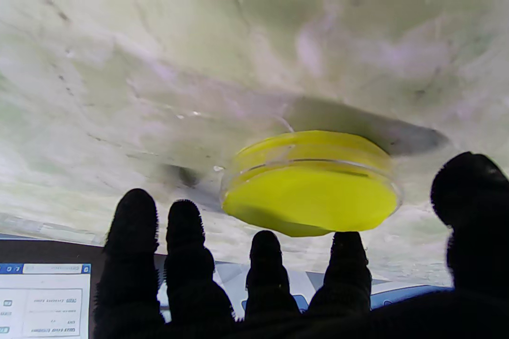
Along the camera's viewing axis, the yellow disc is 100mm out.
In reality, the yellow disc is 66mm wide.
